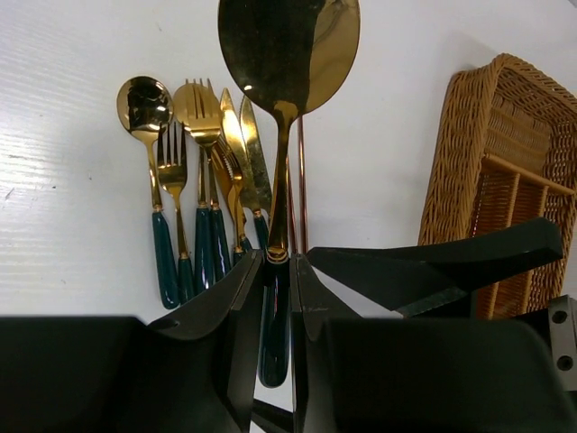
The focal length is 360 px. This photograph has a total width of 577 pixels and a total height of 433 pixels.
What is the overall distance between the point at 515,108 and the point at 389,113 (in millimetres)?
249

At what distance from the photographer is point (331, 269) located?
0.212 meters

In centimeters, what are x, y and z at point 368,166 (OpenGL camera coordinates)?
(9.0, 6.0, -39.8)

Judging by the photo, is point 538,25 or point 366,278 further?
point 538,25

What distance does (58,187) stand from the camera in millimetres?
250

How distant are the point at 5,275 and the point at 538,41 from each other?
733mm

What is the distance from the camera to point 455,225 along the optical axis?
410mm

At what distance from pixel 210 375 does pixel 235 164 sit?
0.888ft

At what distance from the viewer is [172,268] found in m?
0.291

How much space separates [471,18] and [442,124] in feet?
0.490

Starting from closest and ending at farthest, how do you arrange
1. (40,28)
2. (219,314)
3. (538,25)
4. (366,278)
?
(219,314)
(366,278)
(40,28)
(538,25)

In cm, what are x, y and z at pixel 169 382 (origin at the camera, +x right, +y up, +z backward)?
(-1.5, -2.1, -4.5)

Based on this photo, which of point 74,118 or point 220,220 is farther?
point 220,220

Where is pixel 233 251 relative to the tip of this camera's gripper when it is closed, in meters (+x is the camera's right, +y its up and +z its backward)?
(-0.043, -0.012, -0.172)

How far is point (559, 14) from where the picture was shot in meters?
0.567

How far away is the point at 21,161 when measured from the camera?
23.7cm

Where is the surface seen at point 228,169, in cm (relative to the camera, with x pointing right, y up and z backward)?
(-5.2, 4.4, -30.9)

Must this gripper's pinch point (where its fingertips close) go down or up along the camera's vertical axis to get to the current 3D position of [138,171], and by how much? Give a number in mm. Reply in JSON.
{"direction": "up", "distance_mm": 54}

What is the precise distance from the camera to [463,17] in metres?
0.450

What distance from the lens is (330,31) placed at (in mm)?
117

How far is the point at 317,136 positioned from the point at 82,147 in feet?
0.687

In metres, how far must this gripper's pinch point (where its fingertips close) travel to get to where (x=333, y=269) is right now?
0.071

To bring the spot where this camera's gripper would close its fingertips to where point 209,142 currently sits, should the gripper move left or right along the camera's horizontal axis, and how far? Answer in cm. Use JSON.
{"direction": "left", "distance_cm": 5.8}

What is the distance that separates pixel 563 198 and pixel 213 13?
581mm

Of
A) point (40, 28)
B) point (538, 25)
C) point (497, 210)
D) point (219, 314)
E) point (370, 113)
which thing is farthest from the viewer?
point (538, 25)

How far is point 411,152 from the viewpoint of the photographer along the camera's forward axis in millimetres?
432

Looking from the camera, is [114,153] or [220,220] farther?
[220,220]
